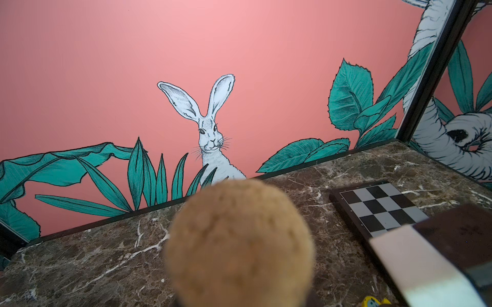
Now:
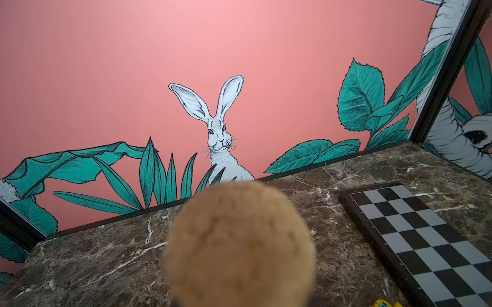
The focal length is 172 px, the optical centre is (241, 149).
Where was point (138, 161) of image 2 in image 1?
[126, 162]
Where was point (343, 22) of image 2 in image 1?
[333, 22]
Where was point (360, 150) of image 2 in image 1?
[349, 148]
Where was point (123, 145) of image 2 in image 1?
[110, 146]
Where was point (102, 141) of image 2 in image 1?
[87, 142]
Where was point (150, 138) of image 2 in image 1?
[138, 138]
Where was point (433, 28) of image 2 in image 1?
[419, 30]
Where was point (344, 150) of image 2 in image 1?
[334, 148]
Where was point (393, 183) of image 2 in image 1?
[381, 181]
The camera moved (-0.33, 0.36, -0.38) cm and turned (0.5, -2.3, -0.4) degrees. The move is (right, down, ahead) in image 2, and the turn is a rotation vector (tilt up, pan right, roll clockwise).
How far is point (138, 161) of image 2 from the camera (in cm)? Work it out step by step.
Match in image 1: (126, 162)
Lens distortion: small
With the camera's turn undone = (126, 162) rotated by (-0.5, 2.3, 0.4) degrees = (136, 162)
Parallax in x = 136 − 138 = -2 px, too small to triangulate
Estimated depth ≈ 43.6 cm
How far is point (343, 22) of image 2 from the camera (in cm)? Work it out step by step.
Match in image 1: (333, 22)
Lens distortion: small, but non-square pixels can throw off triangulation
Estimated depth ≈ 39.1 cm
